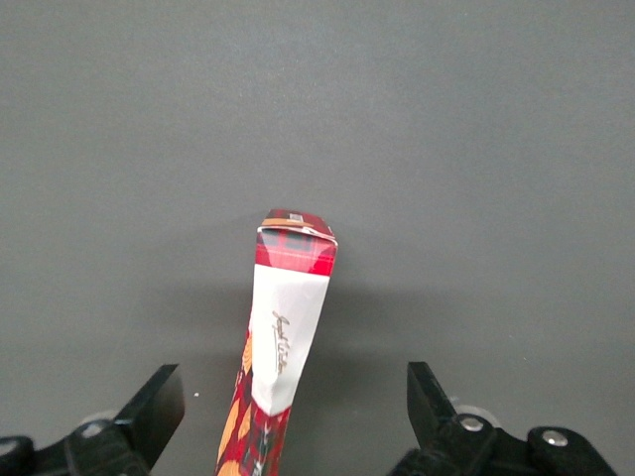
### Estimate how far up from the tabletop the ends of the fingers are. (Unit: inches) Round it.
5 inches

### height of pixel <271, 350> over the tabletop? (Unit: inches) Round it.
4 inches

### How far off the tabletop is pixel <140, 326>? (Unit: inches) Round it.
0 inches

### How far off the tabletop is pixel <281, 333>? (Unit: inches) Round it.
4 inches

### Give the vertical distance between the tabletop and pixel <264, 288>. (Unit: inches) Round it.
4 inches

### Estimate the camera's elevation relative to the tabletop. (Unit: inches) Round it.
11 inches

